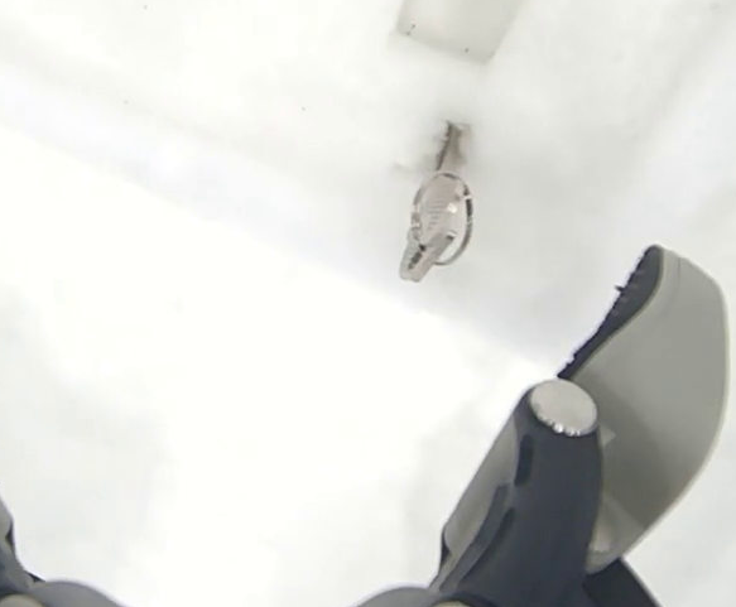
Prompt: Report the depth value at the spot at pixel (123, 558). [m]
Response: Looking through the camera, the spot at pixel (123, 558) is about 0.354m away.

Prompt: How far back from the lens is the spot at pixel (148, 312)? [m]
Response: From the lens, the spot at pixel (148, 312) is about 0.236m away.

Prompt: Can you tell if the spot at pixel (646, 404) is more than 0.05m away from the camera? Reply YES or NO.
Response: YES

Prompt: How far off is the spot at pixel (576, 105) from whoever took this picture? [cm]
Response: The depth of the spot at pixel (576, 105) is 15.8cm.

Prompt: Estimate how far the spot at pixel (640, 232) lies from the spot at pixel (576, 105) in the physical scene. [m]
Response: The distance of the spot at pixel (576, 105) from the spot at pixel (640, 232) is about 0.043m.

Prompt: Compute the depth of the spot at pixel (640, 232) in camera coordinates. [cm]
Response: The spot at pixel (640, 232) appears at a camera distance of 17.9cm.

